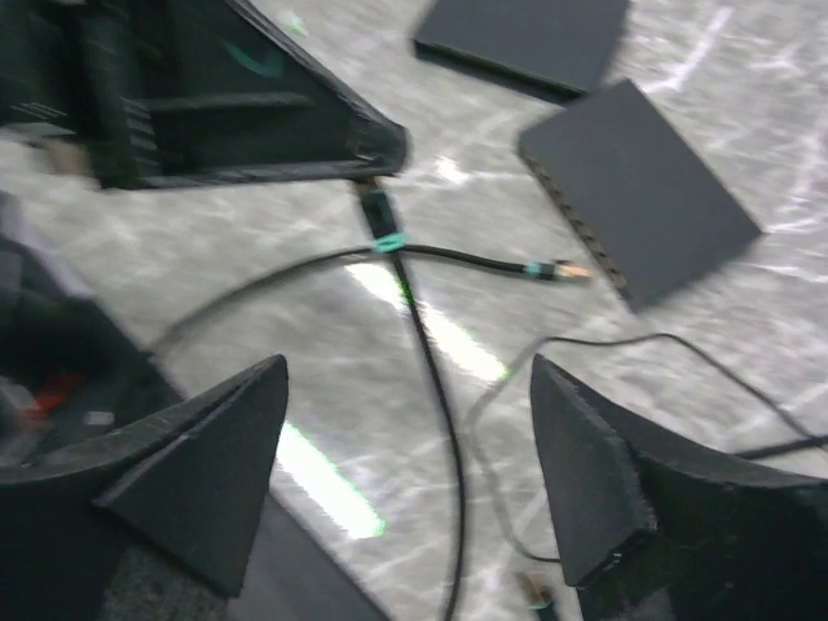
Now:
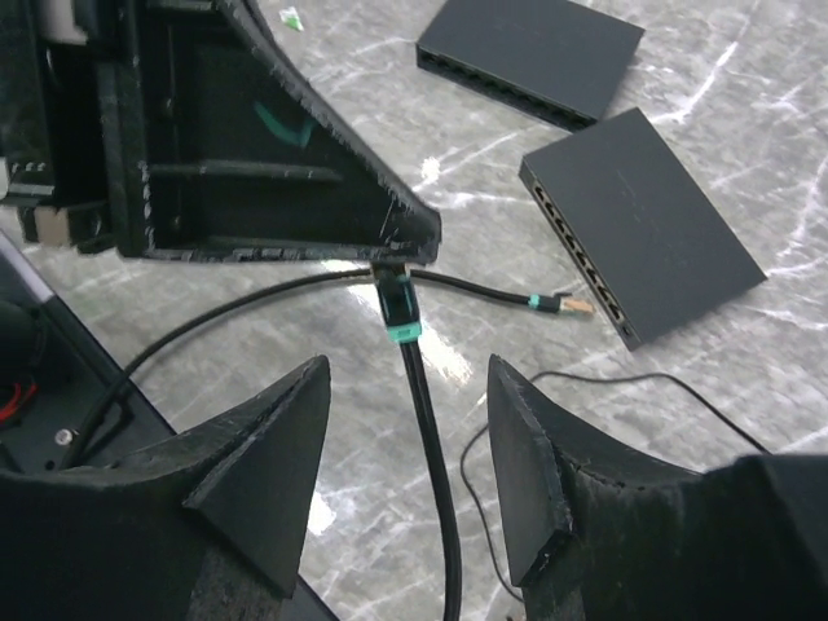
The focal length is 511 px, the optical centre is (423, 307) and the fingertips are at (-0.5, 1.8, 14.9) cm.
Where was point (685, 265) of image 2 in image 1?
[682, 226]
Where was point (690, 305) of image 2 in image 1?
[690, 265]
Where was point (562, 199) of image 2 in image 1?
[556, 170]
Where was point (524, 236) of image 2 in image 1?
[522, 209]
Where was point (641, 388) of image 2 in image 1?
[644, 349]
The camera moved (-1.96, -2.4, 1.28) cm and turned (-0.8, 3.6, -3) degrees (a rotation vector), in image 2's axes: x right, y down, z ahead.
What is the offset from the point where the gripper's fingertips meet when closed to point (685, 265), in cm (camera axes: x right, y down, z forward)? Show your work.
Match in image 1: (682, 226)
Lens distortion: small
Corrected for the turn = (682, 226) rotated by (0.8, -3.6, 3) degrees = (647, 234)
Parallax in x = 647 − 685 = -38 px
Pixels from centre = 647 − 423 = 224 px
Depth = (focal length × move right − pixels from centre × move ahead) ÷ parallax = (511 × (-1.96) − 224 × 1.28) ÷ (-38) = (-1001.56 − 286.72) ÷ (-38) = -1288.28 ÷ (-38) = 33.9 cm
Right of the camera = (x − centre x) × depth ÷ focal length = (685 − 423) × 33.9 ÷ 511 = 17.4 cm
Down from the camera = (y − centre y) × depth ÷ focal length = (265 − 307) × 33.9 ÷ 511 = -2.8 cm
From the fingertips = (right, down, depth) − fingertips = (17.4, -2.8, 33.9) − (-0.5, 1.8, 14.9) = (17.9, -4.6, 19.0) cm
Between the fingers? no
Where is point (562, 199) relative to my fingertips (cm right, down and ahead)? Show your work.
Match in image 1: (556, 170)
Lens distortion: small
Corrected for the turn = (556, 170) rotated by (0.8, -3.6, 3) degrees = (530, 171)
Parallax in x = 530 − 562 = -32 px
Pixels from centre = 530 − 423 = 107 px
Depth = (focal length × move right − pixels from centre × move ahead) ÷ parallax = (511 × (-1.96) − 107 × 1.28) ÷ (-32) = (-1001.56 − 136.96) ÷ (-32) = -1138.52 ÷ (-32) = 35.6 cm
Right of the camera = (x − centre x) × depth ÷ focal length = (562 − 423) × 35.6 ÷ 511 = 9.7 cm
Down from the camera = (y − centre y) × depth ÷ focal length = (199 − 307) × 35.6 ÷ 511 = -7.5 cm
From the fingertips = (right, down, depth) − fingertips = (9.7, -7.5, 35.6) − (-0.5, 1.8, 14.9) = (10.2, -9.3, 20.7) cm
Between the fingers? no
